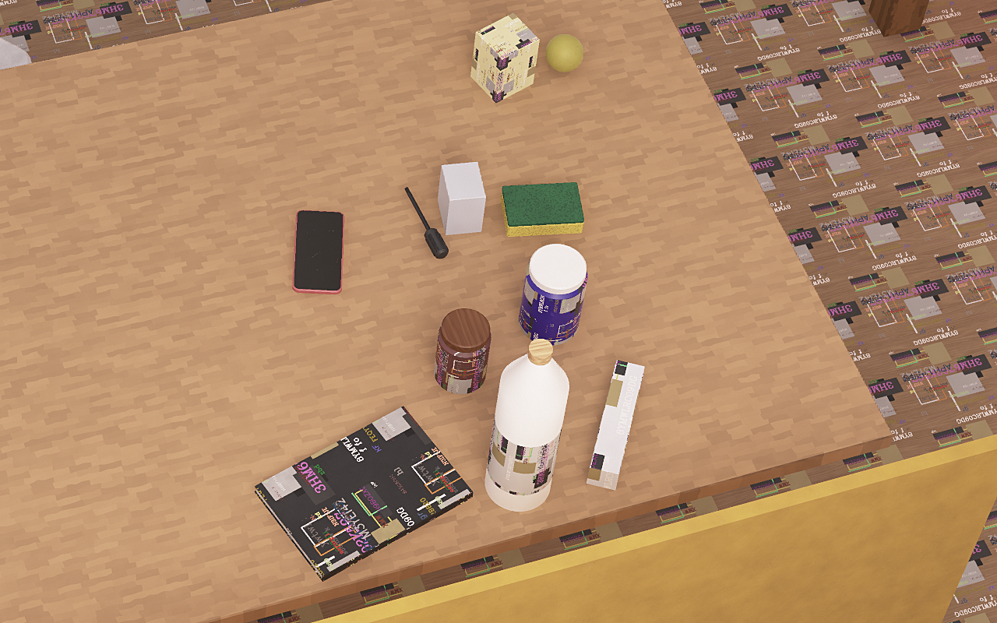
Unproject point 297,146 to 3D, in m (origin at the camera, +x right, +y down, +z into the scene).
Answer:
(-0.291, -0.238, 3.907)

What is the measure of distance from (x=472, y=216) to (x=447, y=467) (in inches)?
16.12

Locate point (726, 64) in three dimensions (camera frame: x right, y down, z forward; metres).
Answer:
(0.449, -0.487, 5.315)

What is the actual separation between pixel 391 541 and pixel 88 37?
1991 mm

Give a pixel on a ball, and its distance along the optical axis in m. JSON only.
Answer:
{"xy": [564, 53], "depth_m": 3.993}

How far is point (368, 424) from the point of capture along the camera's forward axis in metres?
3.616

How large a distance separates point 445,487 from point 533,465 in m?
0.147

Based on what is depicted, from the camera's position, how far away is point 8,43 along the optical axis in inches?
180.30

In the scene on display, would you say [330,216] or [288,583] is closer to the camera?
[288,583]

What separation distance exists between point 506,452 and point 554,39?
2.614 ft

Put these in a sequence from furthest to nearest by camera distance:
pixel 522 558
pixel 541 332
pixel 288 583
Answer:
pixel 522 558 > pixel 541 332 > pixel 288 583

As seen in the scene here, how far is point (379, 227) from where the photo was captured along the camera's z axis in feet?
12.574

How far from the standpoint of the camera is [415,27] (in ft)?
13.334

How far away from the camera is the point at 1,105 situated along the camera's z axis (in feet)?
12.810

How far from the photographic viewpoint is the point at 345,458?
3.581 meters

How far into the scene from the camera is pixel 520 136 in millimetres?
3956

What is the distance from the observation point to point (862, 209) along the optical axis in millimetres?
5126

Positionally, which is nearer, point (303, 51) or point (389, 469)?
point (389, 469)

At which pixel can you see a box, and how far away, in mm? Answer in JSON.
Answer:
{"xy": [505, 58], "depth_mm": 3913}
